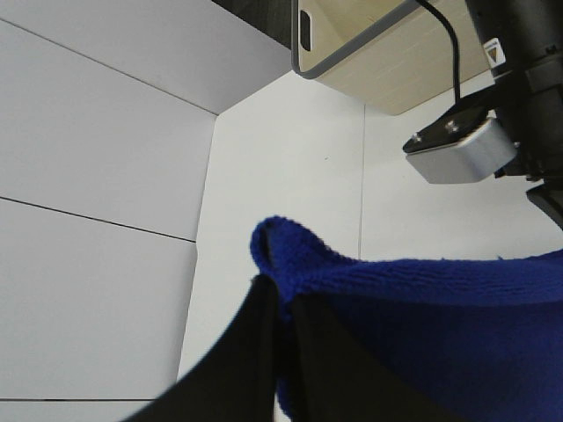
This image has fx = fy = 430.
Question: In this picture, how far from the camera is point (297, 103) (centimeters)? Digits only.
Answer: 99.8

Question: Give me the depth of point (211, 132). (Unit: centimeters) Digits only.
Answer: 124.1

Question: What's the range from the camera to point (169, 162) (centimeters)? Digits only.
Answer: 114.0

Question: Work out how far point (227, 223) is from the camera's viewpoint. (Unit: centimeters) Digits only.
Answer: 107.5

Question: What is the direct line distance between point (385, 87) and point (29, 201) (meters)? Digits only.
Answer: 0.753

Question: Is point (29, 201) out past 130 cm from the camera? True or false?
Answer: false

